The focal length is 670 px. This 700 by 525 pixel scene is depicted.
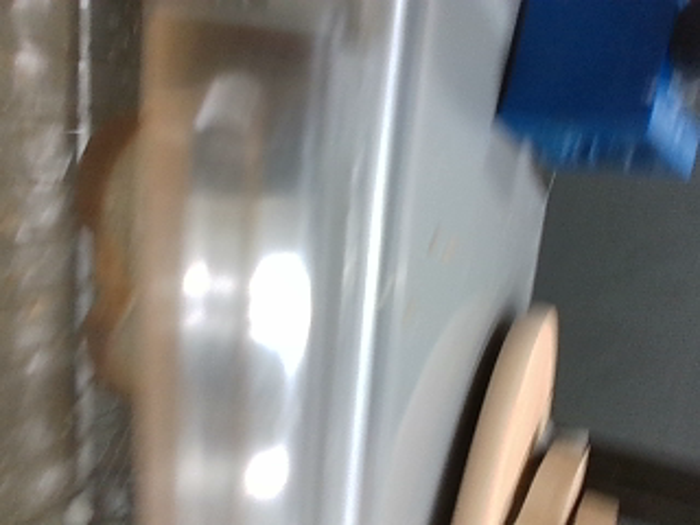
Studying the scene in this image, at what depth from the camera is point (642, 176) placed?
411mm

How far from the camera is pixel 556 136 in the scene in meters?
0.182

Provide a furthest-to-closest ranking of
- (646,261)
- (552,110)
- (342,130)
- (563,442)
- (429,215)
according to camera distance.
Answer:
(646,261), (563,442), (552,110), (429,215), (342,130)

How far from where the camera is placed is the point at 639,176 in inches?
16.20

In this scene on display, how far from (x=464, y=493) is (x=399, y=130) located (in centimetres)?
11.2

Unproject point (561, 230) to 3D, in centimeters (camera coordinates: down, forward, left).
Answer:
(-1.9, 43.3, -13.0)

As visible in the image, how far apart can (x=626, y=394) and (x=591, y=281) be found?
0.075 metres

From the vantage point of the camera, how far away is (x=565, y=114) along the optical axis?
6.57 inches

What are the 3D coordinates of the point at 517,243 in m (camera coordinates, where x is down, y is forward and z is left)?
(-0.006, 0.238, -0.056)

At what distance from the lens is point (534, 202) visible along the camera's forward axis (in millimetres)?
253

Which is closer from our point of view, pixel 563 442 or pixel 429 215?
pixel 429 215

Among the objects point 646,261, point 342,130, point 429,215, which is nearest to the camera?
point 342,130

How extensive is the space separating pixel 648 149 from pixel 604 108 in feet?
0.071

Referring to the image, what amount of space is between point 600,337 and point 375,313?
336mm

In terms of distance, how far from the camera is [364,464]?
0.141 m

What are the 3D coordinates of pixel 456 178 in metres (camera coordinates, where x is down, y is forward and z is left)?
(-0.019, 0.158, -0.023)

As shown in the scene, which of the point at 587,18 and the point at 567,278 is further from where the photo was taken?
the point at 567,278

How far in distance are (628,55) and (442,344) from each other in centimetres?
8.2

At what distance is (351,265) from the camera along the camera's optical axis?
0.128 m

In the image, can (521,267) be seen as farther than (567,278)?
No

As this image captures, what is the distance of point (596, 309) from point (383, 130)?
0.343 m

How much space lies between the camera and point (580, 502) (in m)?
0.241

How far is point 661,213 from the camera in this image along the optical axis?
409mm
